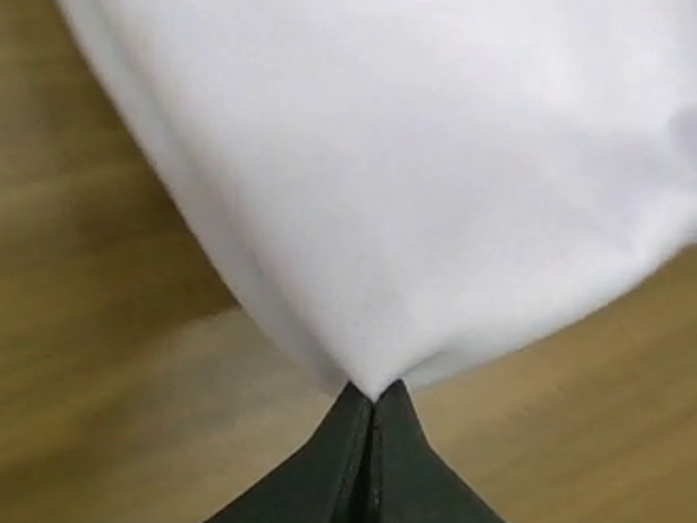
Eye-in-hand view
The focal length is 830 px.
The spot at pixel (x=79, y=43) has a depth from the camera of 189 mm.
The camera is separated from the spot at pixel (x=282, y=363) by 212 mm.
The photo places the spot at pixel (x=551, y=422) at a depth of 250 mm.
